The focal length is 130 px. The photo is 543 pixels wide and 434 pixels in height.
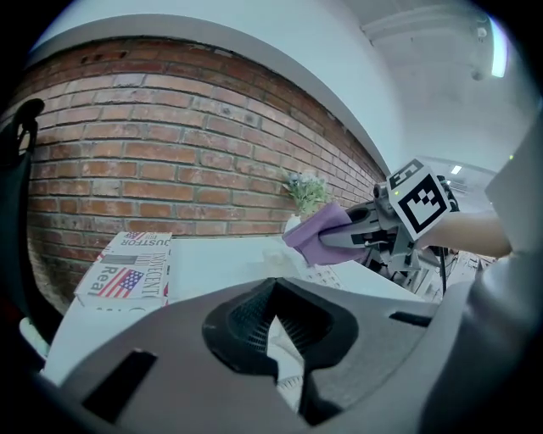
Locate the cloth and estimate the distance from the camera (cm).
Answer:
(307, 236), 22.0 cm

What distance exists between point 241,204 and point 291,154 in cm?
30.7

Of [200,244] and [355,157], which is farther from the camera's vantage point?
[355,157]

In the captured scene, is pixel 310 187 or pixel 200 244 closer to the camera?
pixel 200 244

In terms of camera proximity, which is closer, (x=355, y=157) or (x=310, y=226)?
(x=310, y=226)

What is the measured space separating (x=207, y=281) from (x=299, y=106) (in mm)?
738

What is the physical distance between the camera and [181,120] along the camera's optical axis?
28.8 centimetres

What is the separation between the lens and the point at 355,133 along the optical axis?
65.4 cm

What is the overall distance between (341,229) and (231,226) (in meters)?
0.392

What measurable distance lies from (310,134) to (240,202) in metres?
0.467

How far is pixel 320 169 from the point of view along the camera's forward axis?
648mm

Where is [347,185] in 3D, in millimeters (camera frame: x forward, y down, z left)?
(842, -227, -540)

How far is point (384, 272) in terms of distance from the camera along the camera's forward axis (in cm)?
174.3

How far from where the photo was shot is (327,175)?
0.695 metres

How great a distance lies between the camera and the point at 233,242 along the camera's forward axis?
458 millimetres

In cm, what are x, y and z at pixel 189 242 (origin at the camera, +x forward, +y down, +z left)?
(38.1, 8.6, 27.9)

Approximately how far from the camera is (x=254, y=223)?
52.5cm

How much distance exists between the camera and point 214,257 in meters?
0.339
